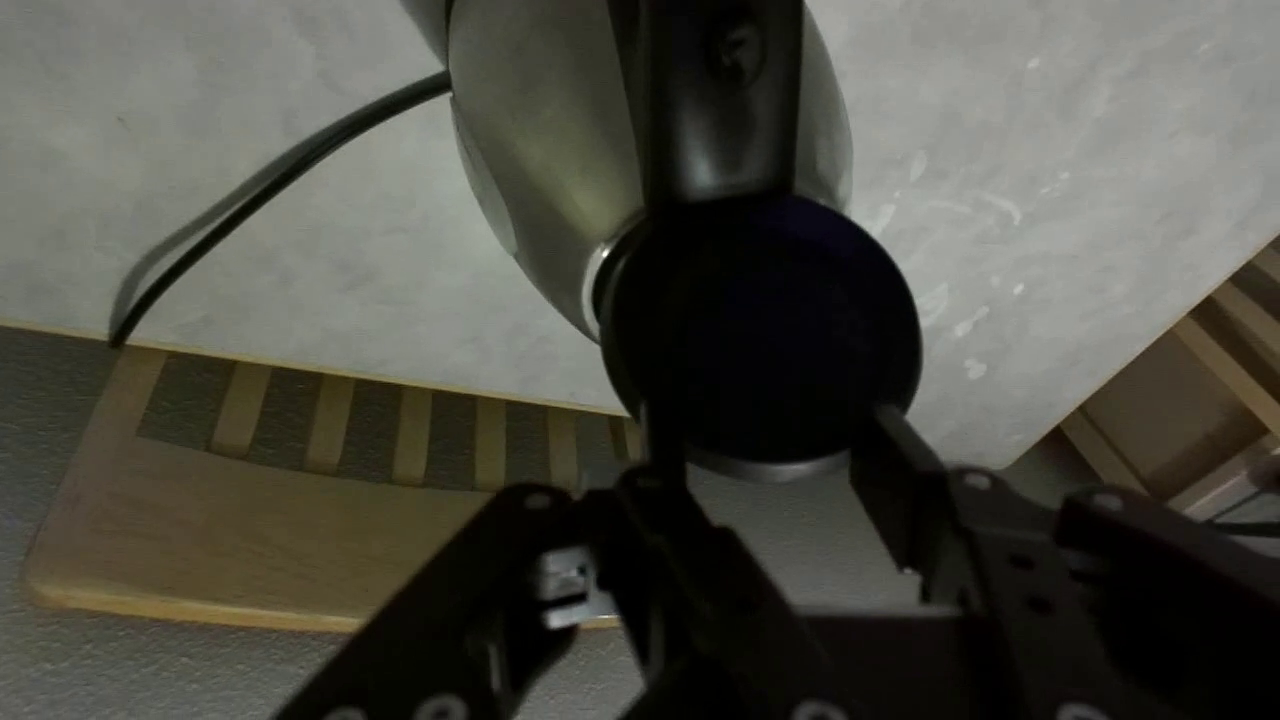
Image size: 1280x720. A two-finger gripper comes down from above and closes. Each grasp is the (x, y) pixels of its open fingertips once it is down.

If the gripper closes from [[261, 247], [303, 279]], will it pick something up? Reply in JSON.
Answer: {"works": false, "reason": "misses"}

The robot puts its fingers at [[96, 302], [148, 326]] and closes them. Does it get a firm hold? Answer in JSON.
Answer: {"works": false, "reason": "off_balance"}

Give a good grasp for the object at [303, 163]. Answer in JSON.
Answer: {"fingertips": [[171, 229], [221, 259]]}

